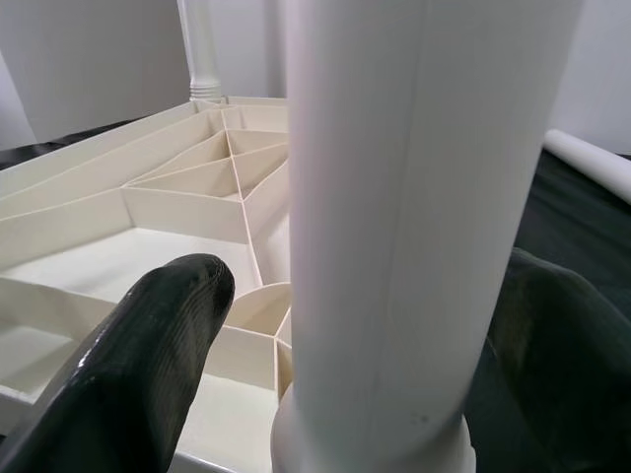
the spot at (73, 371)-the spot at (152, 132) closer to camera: spot at (73, 371)
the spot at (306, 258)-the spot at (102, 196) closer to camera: spot at (306, 258)
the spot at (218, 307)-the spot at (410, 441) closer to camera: spot at (410, 441)
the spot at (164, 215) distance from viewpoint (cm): 30.3
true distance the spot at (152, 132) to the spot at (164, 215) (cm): 22.2
